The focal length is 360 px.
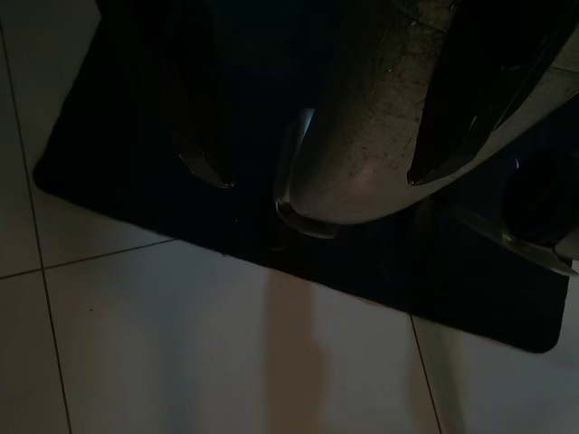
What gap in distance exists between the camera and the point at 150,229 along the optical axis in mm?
592

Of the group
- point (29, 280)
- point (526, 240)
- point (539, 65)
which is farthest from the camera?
point (29, 280)

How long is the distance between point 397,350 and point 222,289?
1.074 ft

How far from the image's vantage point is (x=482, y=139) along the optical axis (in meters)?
0.081

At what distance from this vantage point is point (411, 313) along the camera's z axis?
64.7 centimetres

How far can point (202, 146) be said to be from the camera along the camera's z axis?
0.086 meters

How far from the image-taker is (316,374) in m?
0.606

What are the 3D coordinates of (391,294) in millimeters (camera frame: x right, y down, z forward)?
(179, 133, 644)

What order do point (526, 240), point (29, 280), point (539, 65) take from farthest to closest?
point (29, 280)
point (526, 240)
point (539, 65)

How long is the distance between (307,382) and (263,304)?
152mm

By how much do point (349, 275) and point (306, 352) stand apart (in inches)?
5.93

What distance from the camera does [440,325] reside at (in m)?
0.655

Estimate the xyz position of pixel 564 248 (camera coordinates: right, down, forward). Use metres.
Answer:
(0.286, 0.030, 0.376)

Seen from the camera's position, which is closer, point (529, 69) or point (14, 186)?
point (529, 69)

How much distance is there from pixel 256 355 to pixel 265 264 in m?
0.151

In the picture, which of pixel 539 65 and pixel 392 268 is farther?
pixel 392 268

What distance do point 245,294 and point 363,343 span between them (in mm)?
223

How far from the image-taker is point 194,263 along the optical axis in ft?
1.963

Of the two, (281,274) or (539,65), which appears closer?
(539,65)

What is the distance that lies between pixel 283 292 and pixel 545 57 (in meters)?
0.570

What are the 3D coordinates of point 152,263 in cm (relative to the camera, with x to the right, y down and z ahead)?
(-22.8, 7.1, 59.0)

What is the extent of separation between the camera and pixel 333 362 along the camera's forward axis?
24.17 inches

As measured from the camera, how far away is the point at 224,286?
23.62 inches
